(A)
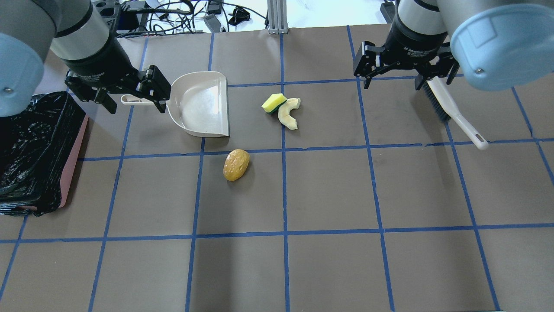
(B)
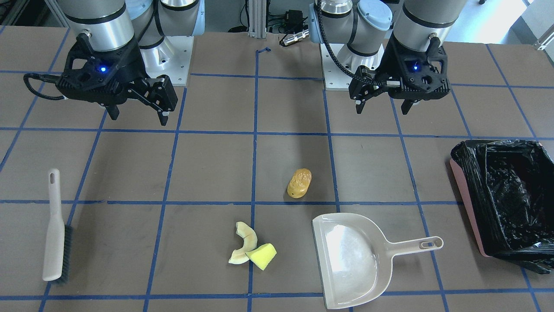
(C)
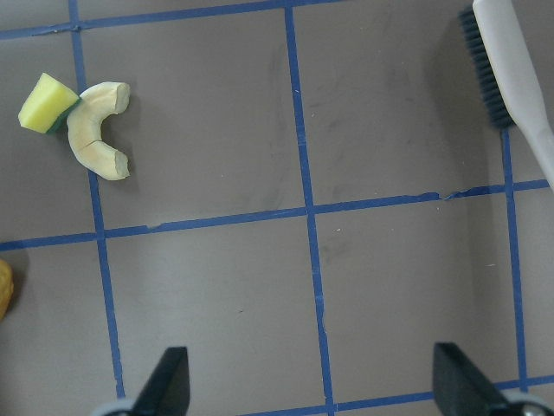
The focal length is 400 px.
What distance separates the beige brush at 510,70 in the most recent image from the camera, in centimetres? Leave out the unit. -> 41
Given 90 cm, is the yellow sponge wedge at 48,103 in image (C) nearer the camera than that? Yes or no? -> Yes
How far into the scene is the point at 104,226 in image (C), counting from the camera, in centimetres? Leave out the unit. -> 47
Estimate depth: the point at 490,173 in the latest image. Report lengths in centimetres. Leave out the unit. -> 47
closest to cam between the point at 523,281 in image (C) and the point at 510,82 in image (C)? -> point at 510,82 in image (C)
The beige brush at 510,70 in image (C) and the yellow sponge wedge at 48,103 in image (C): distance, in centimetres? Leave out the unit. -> 48
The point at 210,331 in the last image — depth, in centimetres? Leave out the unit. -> 47
